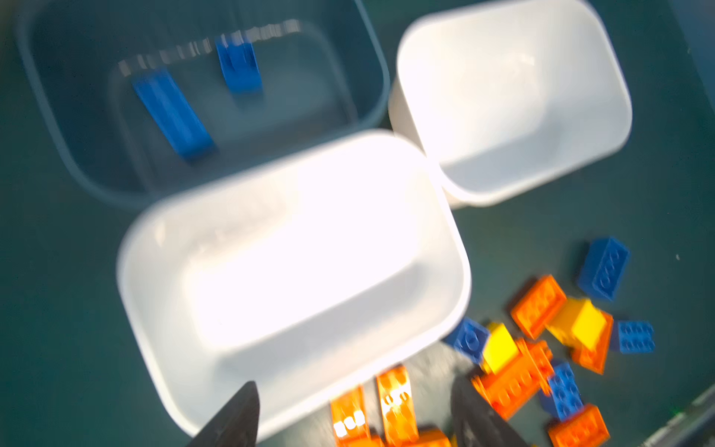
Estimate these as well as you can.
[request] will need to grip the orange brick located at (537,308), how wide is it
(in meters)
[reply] 0.040
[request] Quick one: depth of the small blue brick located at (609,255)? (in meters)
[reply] 0.297
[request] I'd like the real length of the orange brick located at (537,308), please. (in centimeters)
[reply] 6.8
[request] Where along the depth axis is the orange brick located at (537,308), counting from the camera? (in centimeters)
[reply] 28.8
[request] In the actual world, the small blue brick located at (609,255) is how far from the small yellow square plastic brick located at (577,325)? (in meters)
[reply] 0.096
